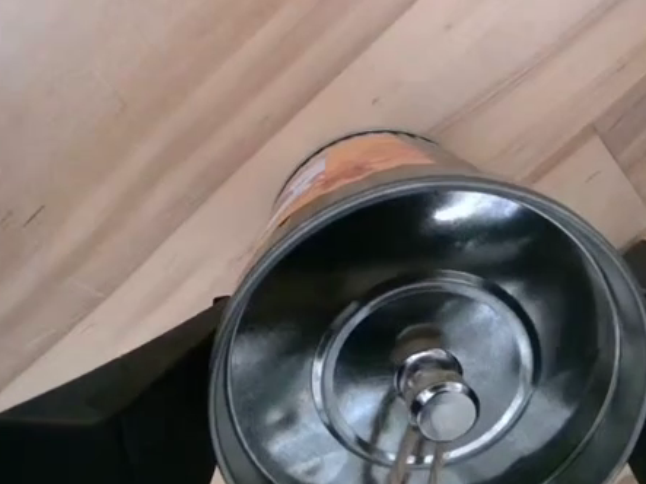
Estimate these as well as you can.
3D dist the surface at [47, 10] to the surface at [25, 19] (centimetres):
0.7
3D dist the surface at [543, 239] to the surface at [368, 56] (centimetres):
9.4
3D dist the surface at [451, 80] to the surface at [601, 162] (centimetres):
6.1
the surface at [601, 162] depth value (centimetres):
15.4
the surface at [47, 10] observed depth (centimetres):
14.4
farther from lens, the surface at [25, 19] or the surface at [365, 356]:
surface at [25, 19]
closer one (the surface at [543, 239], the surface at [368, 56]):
surface at [543, 239]
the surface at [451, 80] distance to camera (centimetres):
14.7
